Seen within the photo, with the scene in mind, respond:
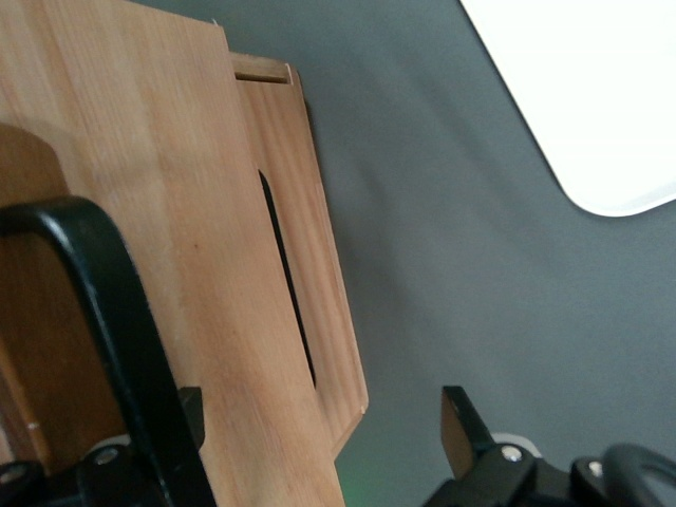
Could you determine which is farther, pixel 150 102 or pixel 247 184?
pixel 247 184

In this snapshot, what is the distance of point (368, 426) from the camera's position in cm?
44.3

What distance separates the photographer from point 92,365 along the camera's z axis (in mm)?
126

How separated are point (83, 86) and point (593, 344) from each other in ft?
1.16

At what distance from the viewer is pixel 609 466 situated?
8.7 centimetres

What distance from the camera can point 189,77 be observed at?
16.8cm

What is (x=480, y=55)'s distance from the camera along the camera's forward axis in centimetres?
28.8

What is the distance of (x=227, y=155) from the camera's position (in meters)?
0.18

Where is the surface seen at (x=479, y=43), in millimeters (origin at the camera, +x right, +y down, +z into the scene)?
(96, -149, 286)

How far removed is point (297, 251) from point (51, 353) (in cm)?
21.9

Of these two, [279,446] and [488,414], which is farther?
[488,414]

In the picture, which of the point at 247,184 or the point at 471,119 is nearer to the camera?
the point at 247,184

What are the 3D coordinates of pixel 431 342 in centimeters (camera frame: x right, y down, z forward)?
(8.2, 8.2, 37.6)

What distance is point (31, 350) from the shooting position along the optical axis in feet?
0.37

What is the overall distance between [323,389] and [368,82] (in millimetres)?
259

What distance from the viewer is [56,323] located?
118 millimetres

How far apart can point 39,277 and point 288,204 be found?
21.6 cm
